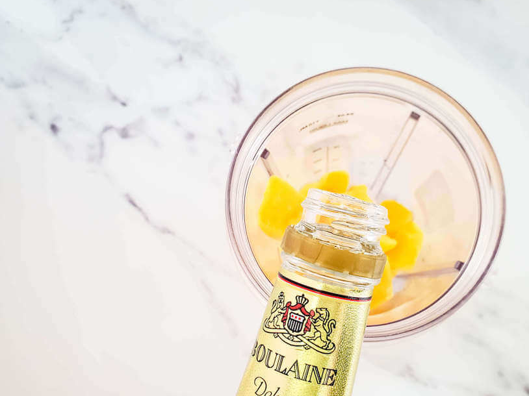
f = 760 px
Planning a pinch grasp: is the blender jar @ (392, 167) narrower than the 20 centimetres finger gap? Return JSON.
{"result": true}
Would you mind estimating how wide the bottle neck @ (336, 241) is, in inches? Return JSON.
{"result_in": 1.2}
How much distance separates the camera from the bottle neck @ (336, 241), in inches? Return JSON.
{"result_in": 9.1}
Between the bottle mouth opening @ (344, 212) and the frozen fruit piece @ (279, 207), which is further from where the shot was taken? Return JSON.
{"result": "frozen fruit piece"}
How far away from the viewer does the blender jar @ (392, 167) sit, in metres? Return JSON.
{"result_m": 0.322}
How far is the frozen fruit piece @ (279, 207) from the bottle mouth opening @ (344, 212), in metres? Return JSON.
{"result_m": 0.074}
